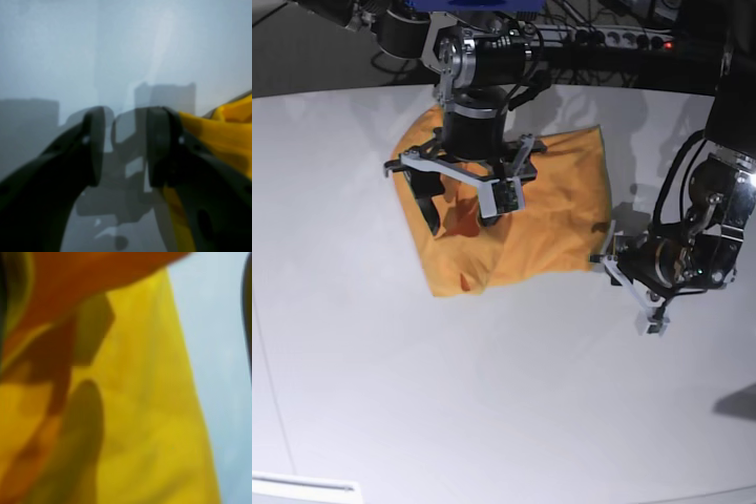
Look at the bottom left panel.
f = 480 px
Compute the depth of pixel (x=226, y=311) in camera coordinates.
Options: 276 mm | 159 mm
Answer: 276 mm
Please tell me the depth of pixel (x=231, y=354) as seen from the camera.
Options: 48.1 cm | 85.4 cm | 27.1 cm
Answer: 27.1 cm
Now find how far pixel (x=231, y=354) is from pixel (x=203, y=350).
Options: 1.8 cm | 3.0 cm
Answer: 1.8 cm
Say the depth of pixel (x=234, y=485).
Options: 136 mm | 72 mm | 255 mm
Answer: 255 mm
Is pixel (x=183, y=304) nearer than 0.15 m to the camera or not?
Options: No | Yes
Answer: No
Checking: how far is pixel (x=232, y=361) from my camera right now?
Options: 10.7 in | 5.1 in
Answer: 10.7 in
